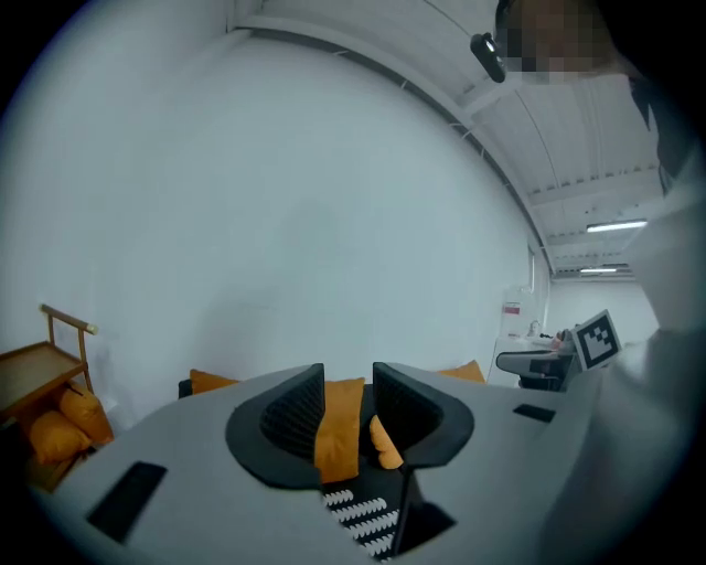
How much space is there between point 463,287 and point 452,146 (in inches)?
45.13

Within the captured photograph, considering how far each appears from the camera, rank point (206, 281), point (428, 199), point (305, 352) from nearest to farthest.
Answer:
point (206, 281) → point (305, 352) → point (428, 199)

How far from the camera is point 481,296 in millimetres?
1030

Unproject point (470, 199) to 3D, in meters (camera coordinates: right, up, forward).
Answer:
(0.910, 0.641, 1.019)

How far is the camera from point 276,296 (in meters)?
0.525

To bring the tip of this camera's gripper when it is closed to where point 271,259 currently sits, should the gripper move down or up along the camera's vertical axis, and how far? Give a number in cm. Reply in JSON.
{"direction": "up", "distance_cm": 13.3}

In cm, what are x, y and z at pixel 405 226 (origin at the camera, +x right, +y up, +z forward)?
(26.3, 27.1, 74.5)

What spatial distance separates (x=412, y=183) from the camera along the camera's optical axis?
775 mm

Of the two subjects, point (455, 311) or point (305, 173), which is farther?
point (455, 311)

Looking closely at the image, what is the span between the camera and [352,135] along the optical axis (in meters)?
0.643

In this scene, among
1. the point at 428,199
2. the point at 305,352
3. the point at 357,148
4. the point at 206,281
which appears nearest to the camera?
the point at 206,281

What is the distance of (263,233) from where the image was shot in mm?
508

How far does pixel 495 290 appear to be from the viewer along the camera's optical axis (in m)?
1.136

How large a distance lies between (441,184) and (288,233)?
0.970 meters

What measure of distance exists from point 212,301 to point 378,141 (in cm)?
101.9

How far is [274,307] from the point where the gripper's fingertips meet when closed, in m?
0.486

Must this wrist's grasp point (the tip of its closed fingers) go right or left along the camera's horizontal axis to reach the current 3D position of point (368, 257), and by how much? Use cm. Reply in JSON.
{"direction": "right", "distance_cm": 7.0}

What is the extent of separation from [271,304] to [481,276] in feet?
4.352

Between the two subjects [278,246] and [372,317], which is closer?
[278,246]

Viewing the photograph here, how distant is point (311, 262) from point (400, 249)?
15.98 inches

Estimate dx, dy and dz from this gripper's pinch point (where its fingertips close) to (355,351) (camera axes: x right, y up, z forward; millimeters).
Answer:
(16, -216, 528)

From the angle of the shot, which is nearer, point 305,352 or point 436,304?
point 305,352

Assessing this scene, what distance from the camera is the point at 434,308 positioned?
81.7 cm

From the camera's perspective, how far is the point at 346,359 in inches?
24.49

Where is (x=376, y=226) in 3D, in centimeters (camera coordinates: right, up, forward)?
(11.4, 24.3, 68.3)

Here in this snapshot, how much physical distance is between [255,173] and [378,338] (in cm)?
80.2

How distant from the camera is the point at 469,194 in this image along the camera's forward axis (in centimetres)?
102.0
